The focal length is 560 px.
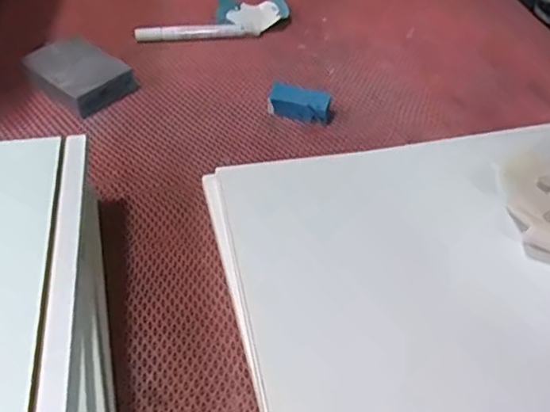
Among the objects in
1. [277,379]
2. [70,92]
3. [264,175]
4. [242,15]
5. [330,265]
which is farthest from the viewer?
[242,15]

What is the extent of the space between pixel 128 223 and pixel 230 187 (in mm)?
90

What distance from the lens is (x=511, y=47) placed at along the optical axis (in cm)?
66.3

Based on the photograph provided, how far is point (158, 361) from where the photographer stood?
1.252 ft

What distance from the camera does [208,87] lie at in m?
0.60

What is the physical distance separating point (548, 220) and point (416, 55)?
0.972 ft

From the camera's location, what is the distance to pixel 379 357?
389 millimetres

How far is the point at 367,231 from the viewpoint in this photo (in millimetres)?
436

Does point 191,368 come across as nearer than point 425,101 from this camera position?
Yes

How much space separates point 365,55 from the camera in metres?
0.64

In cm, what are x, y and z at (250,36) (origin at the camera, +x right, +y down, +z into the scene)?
(-2.9, -20.0, 65.6)

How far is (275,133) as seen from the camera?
55.2 centimetres

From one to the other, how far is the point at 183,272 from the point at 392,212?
0.17 meters

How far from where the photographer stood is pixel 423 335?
39.8cm

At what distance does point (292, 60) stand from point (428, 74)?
15.4 cm

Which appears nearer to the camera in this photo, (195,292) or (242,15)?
(195,292)

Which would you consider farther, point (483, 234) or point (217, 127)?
point (217, 127)

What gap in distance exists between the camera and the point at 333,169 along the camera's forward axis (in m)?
0.48

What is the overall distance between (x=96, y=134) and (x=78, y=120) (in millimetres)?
28

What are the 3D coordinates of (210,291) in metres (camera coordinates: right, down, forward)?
(-0.049, 0.066, 0.425)

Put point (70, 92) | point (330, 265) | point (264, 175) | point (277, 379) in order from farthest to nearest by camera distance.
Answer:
point (70, 92) > point (264, 175) > point (330, 265) > point (277, 379)

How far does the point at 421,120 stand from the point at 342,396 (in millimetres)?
309

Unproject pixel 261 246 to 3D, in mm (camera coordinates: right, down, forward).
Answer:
(-10, 31, 426)
